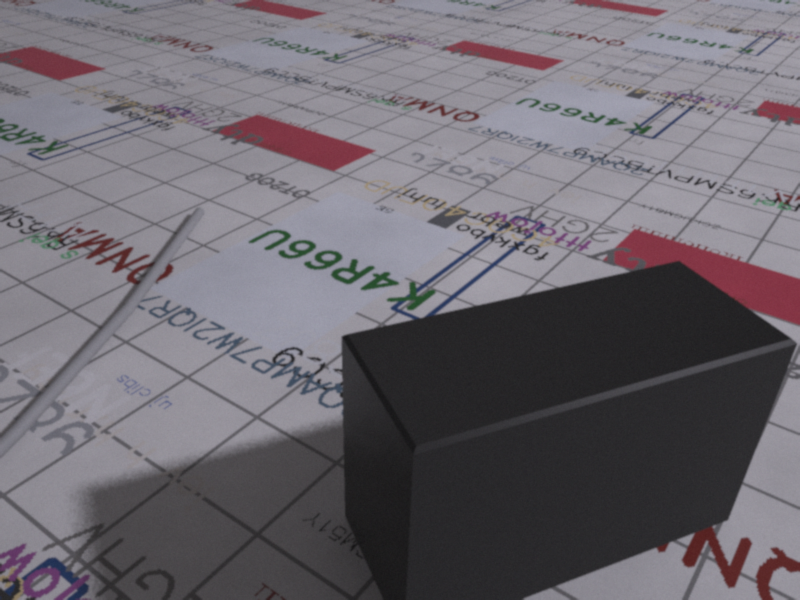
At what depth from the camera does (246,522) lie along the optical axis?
0.204m

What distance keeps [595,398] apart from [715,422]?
0.042 meters

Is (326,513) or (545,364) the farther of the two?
(326,513)

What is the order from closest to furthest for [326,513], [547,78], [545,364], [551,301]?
[545,364] → [551,301] → [326,513] → [547,78]

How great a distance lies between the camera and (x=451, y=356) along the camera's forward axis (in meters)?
0.165

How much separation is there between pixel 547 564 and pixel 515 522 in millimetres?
23

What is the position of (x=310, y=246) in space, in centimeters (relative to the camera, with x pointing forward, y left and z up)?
(33.4, 4.0, 2.4)

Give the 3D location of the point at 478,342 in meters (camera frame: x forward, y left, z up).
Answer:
(0.170, -0.018, -0.010)

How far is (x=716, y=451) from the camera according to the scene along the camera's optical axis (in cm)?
18.5

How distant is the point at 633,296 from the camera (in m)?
0.188

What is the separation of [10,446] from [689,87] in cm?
50.9

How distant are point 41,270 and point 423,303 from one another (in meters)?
0.160

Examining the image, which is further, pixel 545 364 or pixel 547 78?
pixel 547 78

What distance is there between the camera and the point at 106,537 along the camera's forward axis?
0.198m

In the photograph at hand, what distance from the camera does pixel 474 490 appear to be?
154 millimetres

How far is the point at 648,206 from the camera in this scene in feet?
1.242

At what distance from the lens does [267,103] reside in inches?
19.57

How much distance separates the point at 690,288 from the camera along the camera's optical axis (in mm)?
192

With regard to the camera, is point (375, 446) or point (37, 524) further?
point (37, 524)

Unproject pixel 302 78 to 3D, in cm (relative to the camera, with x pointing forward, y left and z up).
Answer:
(54.6, 7.1, 16.2)

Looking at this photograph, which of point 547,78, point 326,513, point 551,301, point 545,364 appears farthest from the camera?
point 547,78

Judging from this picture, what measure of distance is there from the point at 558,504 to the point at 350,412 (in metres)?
0.052
